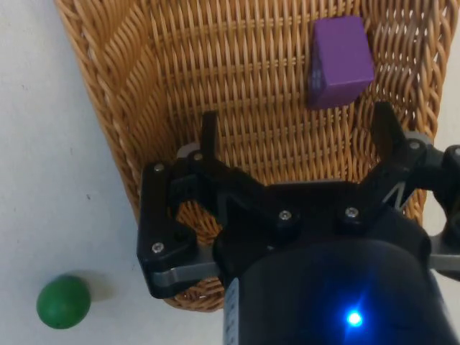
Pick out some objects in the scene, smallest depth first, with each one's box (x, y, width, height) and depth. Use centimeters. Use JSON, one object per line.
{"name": "purple box", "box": [308, 17, 66, 92], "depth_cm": 26.1}
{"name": "brown wicker basket", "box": [56, 0, 404, 215], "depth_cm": 26.2}
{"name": "green ball", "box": [37, 275, 54, 54], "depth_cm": 36.7}

